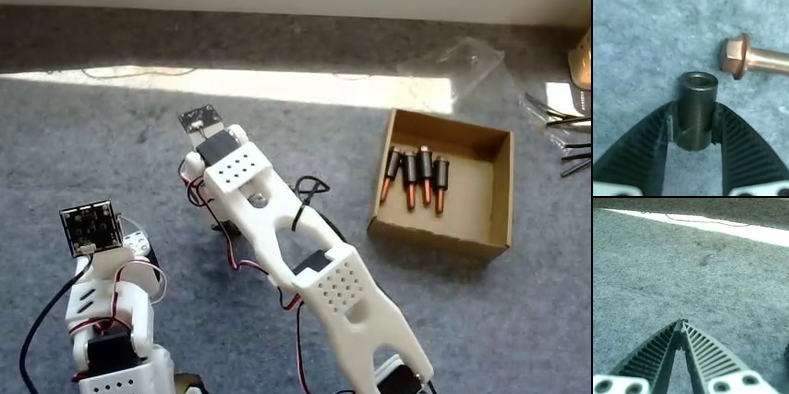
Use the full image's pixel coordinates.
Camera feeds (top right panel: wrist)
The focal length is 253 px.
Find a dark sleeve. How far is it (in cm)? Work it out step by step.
Location: (697, 103)
Edges: (689, 150), (699, 72)
Size in the image = √((699 − 689)² + (150 − 72)²) = 79 px
Physical size ≈ 3.6 cm
Distance from the camera = focal length × physical size ÷ size in the image = 253 × 3.6 ÷ 79 = 11.5 cm
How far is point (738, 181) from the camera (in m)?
0.079
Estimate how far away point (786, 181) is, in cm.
7.8
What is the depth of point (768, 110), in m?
0.131
